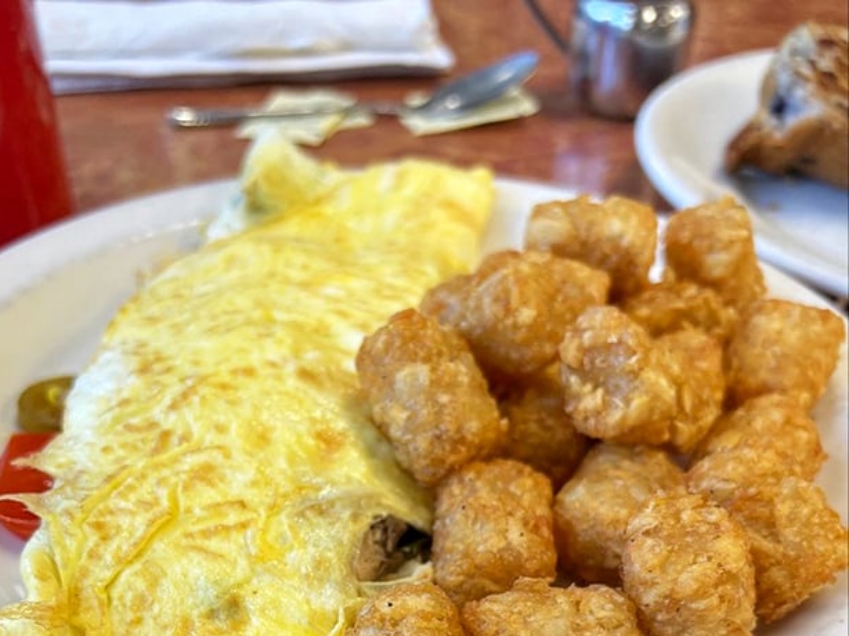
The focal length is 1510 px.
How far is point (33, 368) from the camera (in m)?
0.393
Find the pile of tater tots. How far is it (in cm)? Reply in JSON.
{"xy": [593, 474], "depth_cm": 32.6}
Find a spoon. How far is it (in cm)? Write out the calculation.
Location: (430, 107)
Edges: (173, 123), (533, 71)
Size in pixels = √((533 − 173)² + (123 − 71)²) = 364 px
True size ≈ 13.7 cm
Distance from the camera = focal length × true size / size in pixels = 1510 × 13.7 / 364 = 56.8 cm
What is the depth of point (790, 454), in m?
0.324
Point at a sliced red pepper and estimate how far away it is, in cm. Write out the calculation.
Location: (17, 483)
Edges: (10, 531), (25, 432)
Size in pixels = √((25 − 10)² + (531 − 432)²) = 100 px
True size ≈ 2.3 cm
Distance from the camera = focal length × true size / size in pixels = 1510 × 2.3 / 100 = 34.7 cm
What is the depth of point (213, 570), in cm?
30.7
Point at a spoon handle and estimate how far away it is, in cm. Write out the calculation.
Location: (248, 114)
Edges: (168, 116), (397, 108)
Size in pixels = √((397 − 168)² + (116 − 108)²) = 229 px
True size ≈ 8.5 cm
Distance from the camera = focal length × true size / size in pixels = 1510 × 8.5 / 229 = 56.0 cm
